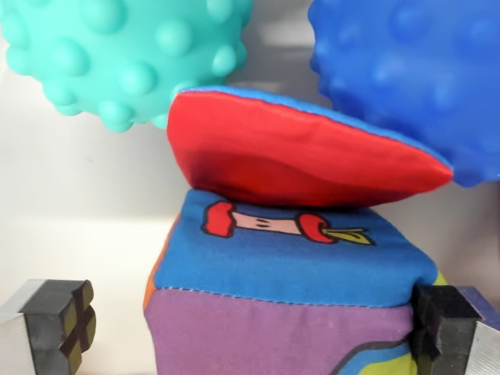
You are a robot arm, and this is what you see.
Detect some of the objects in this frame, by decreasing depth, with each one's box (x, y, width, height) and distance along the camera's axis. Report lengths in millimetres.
turquoise bumpy ball: [0, 0, 252, 132]; 92 mm
blue bumpy ball: [309, 0, 191, 186]; 79 mm

